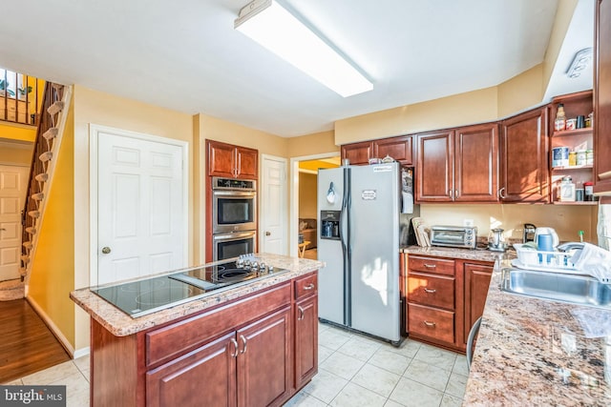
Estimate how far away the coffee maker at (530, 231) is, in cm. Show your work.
Opposite edges: (529, 223), (529, 242)
Real size ≈ 18.2 cm
Size in the image = 242 − 223 = 19 px
Focal length ≈ 280 px
Distance from the camera = focal length × real size / size in the image = 280 × 18.2 / 19 = 268.2 cm
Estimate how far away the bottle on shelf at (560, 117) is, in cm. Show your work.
Opposite edges: (560, 103), (560, 130)
Real size ≈ 20.8 cm
Size in the image = 130 − 103 = 27 px
Distance from the camera = focal length × real size / size in the image = 280 × 20.8 / 27 = 215.7 cm
